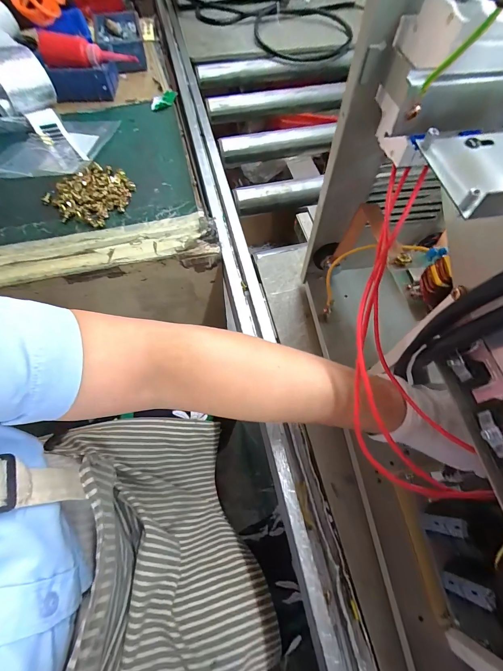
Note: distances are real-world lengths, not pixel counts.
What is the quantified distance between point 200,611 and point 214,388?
0.37 m

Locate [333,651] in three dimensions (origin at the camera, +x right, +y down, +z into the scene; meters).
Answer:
(0.068, 0.262, 0.246)

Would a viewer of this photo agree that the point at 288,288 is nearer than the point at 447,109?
No

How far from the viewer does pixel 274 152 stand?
2.108ft

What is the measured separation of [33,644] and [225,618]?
27.8cm

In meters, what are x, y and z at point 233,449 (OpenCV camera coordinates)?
(-0.062, 0.395, 1.027)

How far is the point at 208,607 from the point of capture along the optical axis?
392mm

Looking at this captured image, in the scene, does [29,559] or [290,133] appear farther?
[290,133]

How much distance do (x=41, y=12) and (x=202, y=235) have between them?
678 millimetres

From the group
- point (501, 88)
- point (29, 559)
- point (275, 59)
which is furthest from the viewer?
point (275, 59)

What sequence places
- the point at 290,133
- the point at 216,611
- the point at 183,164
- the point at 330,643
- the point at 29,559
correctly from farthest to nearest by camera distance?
the point at 290,133, the point at 183,164, the point at 216,611, the point at 330,643, the point at 29,559

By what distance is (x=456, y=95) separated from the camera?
0.559 feet

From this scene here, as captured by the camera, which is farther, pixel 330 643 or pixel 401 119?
pixel 330 643

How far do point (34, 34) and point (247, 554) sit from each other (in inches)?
40.80

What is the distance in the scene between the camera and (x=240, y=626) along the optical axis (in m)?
0.38

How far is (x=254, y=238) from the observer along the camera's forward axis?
617mm

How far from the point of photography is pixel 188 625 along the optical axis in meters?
0.38

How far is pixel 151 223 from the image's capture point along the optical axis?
44.4 cm

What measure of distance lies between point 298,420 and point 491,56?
25.1 cm

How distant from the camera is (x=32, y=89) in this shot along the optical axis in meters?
0.55

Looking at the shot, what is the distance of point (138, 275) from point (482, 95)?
0.40 meters

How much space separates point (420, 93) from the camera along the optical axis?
162mm

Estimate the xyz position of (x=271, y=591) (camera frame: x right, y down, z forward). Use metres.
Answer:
(0.027, 0.351, 0.407)
